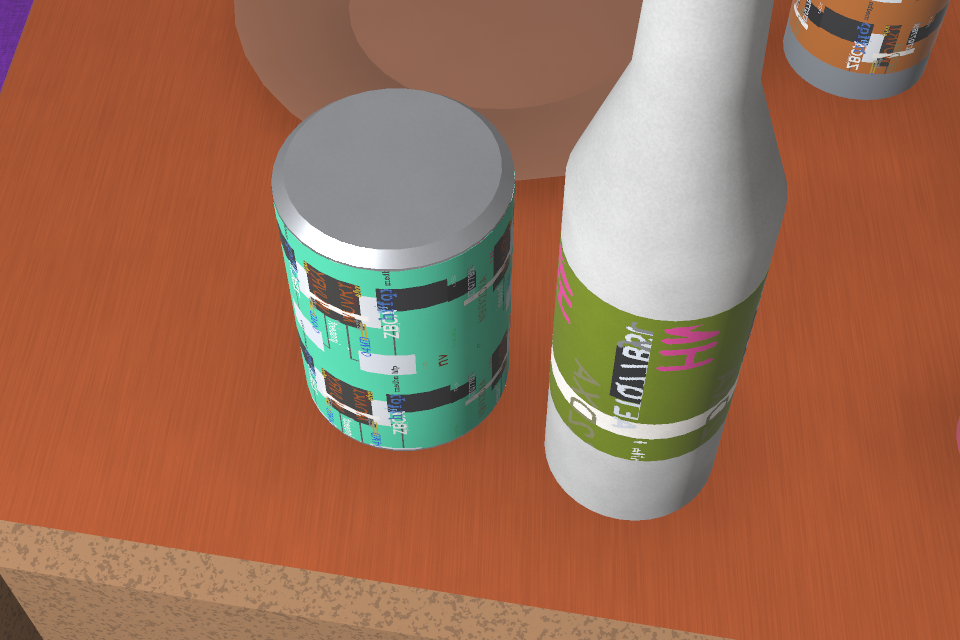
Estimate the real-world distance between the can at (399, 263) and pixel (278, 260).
roughly 0.149 m
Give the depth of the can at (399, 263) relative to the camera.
roughly 0.383 m
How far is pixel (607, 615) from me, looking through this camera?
roughly 0.433 m
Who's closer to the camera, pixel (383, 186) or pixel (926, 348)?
pixel (383, 186)
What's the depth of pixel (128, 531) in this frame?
roughly 0.451 m
